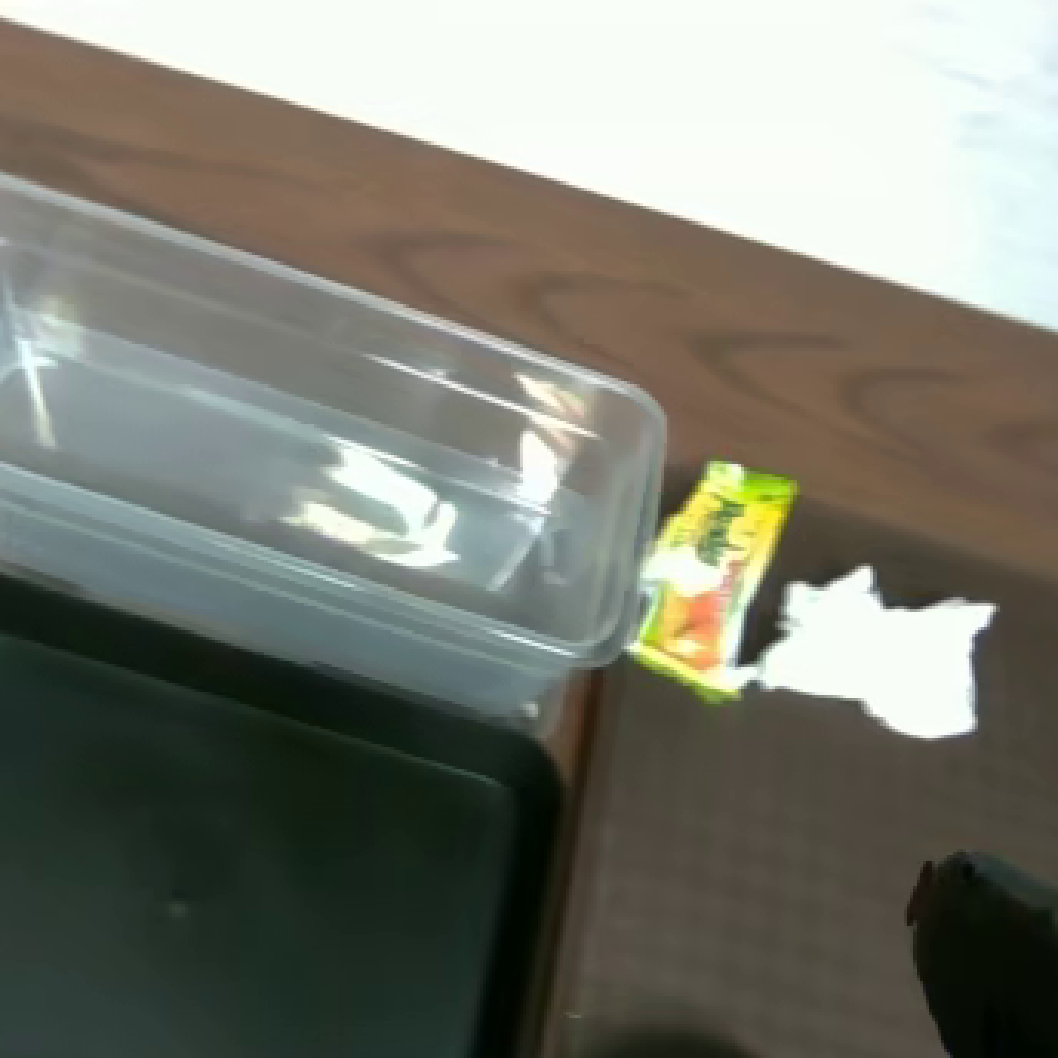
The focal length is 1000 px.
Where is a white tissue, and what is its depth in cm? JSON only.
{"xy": [862, 650], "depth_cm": 48.1}
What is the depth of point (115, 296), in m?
0.453
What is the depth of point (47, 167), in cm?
55.1
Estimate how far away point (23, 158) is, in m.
0.549
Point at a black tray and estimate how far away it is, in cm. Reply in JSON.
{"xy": [241, 835], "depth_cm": 40.2}
